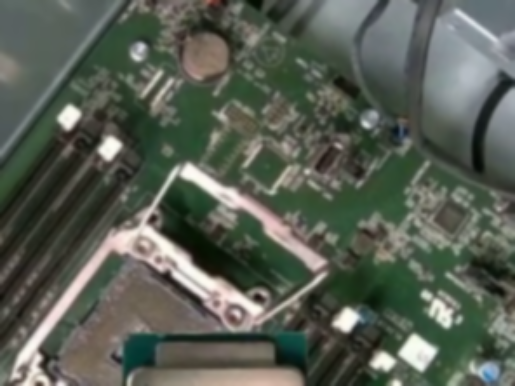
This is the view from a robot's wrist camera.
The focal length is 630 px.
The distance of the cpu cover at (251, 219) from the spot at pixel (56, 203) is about 8.2 cm.
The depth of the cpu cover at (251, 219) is 26.6 cm.
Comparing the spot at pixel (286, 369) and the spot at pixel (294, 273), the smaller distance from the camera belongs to the spot at pixel (286, 369).
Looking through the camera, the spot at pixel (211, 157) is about 26.5 cm away.
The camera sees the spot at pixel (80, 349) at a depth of 25.4 cm.
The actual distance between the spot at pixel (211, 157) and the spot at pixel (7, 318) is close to 10.8 cm.
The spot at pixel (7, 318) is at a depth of 25.1 cm.
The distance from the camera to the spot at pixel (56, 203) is 25.6 cm.
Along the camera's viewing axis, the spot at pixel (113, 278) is 25.7 cm out.
